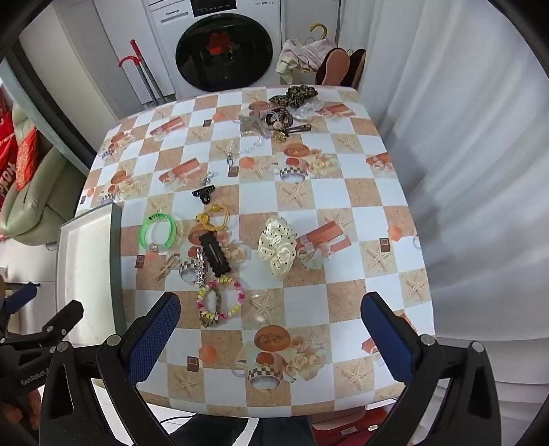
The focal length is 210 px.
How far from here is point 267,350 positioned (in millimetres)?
275

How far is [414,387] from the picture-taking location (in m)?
0.041

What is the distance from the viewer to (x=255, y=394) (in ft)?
0.790

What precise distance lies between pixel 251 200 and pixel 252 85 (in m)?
0.969

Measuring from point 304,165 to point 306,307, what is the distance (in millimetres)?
259

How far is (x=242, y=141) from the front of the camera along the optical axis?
43.5 cm

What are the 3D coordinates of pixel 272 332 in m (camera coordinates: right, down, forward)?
(-0.003, 0.162, 0.287)

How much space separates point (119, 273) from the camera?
320 millimetres

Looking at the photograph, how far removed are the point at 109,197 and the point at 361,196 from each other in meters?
0.555

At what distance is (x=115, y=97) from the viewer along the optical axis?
0.698m

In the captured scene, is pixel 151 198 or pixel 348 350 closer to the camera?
pixel 348 350

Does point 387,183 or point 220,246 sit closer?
point 220,246

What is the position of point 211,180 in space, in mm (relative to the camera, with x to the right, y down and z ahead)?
(-122, -82, 396)

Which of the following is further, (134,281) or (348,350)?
(134,281)

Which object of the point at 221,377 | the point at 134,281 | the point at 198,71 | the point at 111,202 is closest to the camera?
the point at 221,377

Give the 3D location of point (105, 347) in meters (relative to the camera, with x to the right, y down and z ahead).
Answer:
(-0.066, 0.047, 0.053)

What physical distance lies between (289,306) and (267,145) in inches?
12.38

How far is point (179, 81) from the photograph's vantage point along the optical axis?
0.898 m

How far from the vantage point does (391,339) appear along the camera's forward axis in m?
0.070

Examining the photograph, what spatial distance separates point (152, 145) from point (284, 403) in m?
0.603

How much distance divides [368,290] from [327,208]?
0.514 feet

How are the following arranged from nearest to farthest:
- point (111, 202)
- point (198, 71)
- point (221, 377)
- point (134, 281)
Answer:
point (221, 377) < point (134, 281) < point (111, 202) < point (198, 71)

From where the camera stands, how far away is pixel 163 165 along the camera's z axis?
0.420 m
